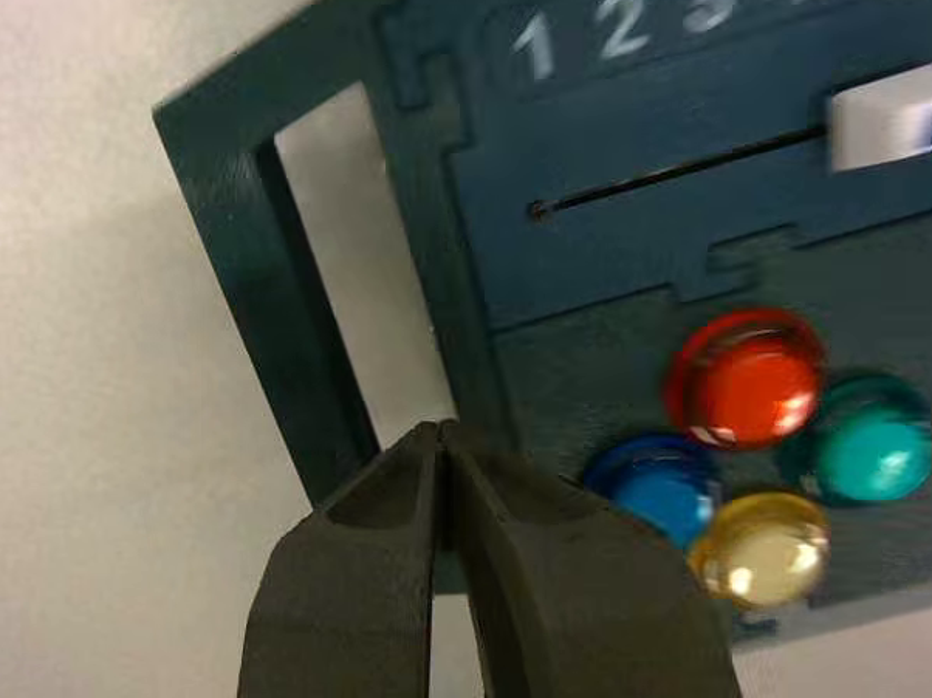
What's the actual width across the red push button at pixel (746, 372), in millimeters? The red push button at pixel (746, 372) is approximately 28 millimeters in width.
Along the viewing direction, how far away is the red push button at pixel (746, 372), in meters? The distance from the camera to the red push button at pixel (746, 372) is 0.132 meters.
